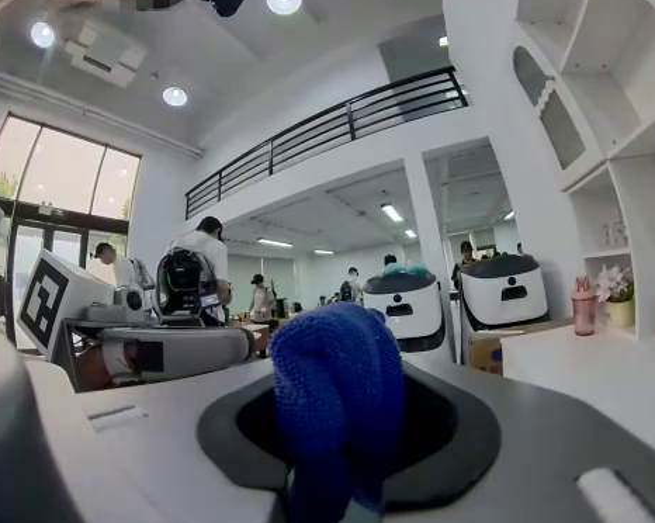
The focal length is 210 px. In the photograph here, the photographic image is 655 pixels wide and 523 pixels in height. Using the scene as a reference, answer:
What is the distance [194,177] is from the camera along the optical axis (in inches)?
186.05

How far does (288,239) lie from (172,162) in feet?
11.577

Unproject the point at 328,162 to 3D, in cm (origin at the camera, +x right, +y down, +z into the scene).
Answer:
(-0.8, -126.8, 255.9)

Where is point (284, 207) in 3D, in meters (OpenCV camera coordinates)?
(-0.809, -0.997, 3.868)

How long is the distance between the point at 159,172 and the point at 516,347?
6.199 metres

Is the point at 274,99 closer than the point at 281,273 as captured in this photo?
Yes

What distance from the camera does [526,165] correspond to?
104.8 cm

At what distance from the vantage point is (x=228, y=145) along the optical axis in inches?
158.40

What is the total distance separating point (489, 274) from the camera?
3.548 feet

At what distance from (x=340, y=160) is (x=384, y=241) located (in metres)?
3.108

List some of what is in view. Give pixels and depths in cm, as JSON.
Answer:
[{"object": "cloth", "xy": [335, 422], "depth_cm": 6.2}]

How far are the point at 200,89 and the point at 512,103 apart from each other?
5.642 m

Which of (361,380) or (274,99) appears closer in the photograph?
(361,380)

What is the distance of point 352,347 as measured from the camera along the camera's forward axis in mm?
64

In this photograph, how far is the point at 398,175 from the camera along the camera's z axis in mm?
2904

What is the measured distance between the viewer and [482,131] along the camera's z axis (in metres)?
1.619

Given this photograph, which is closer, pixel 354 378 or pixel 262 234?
pixel 354 378

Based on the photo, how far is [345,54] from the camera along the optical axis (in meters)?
2.620
